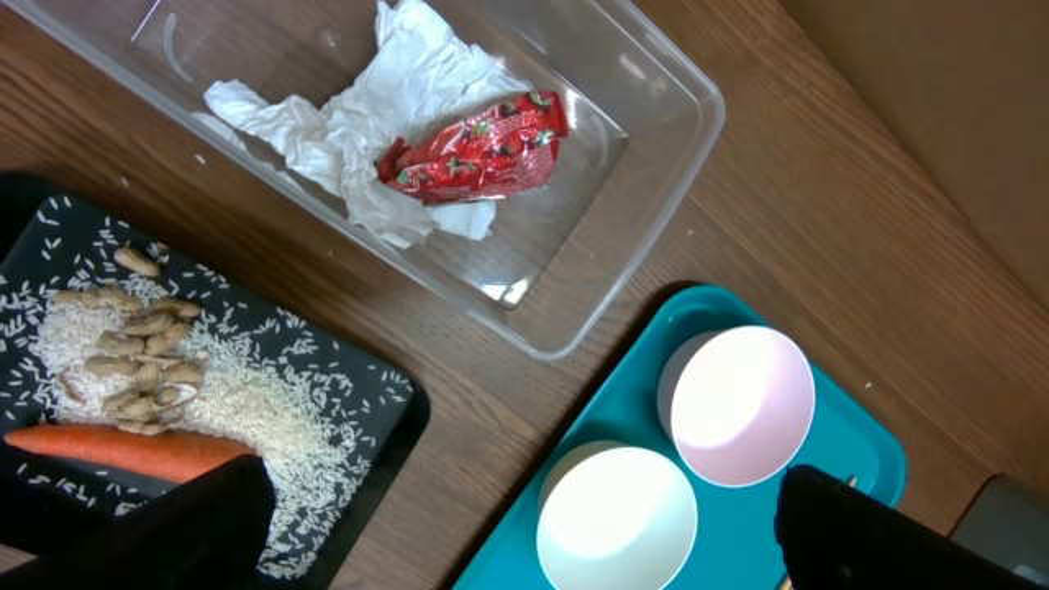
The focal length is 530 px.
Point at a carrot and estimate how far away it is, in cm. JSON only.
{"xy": [172, 456], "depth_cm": 32.2}
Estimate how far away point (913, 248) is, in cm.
47.0
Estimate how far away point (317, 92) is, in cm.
33.6
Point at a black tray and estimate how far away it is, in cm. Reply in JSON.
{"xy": [38, 204], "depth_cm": 30.4}
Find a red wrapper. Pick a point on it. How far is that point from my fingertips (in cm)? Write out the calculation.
Where the fingertips would meet: at (522, 485), depth ≈ 9.5 cm
Red wrapper: at (485, 158), depth ≈ 31.0 cm
Forward = object depth − fingertip depth = 31.0 − 9.5 = 21.5 cm
Right of the fingertips ≈ -2.3 cm
Down from the fingertips ≈ -11.4 cm
Distance = √(forward² + right² + down²) = √(21.5² + (-2.3)² + (-11.4)²) = 24.4 cm
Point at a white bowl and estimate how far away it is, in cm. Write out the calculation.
Location: (738, 385)
Edges: (735, 328), (735, 485)
Apparent size = 485 − 328 = 157 px
Real size ≈ 11.9 cm
Depth = focal length × real size ÷ apparent size = 530 × 11.9 ÷ 157 = 40.2 cm
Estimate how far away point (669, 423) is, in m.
0.383
